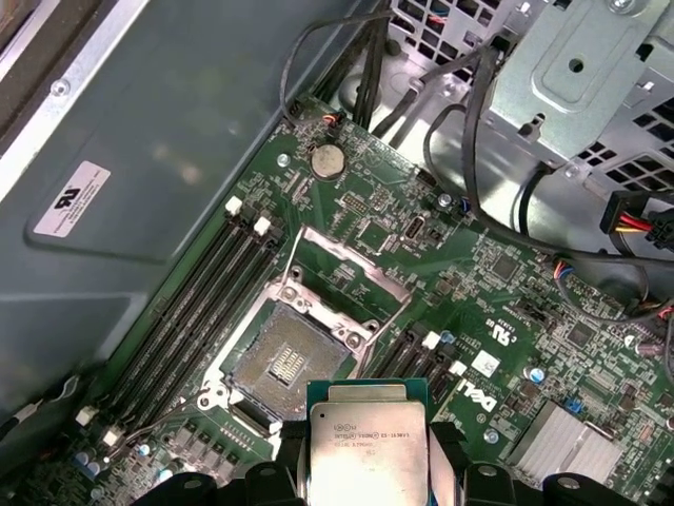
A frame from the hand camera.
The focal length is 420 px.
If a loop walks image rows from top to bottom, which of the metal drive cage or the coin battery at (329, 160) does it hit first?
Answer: the metal drive cage
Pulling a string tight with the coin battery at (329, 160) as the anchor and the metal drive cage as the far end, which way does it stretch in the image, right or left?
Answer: right
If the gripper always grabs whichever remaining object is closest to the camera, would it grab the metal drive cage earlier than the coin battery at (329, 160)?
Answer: yes
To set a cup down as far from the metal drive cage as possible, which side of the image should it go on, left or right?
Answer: left
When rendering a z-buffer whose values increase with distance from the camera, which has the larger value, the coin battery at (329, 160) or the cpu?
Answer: the coin battery
